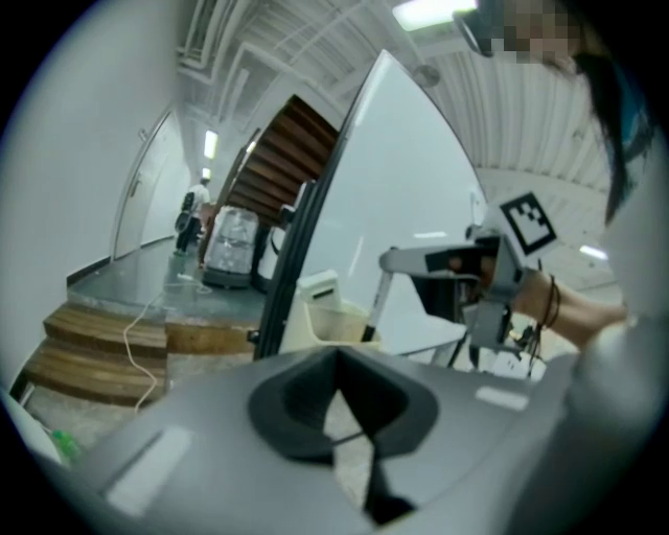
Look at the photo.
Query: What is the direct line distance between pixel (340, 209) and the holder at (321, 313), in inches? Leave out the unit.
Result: 6.8
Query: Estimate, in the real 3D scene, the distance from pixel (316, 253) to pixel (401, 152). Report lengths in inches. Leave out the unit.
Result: 12.7
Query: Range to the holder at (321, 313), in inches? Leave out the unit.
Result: 8.5
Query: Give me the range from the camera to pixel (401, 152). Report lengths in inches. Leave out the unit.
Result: 12.2
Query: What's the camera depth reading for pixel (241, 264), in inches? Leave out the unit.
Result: 78.6
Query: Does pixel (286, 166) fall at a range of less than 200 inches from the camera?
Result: yes
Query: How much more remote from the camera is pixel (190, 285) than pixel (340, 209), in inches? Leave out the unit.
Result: 48.4
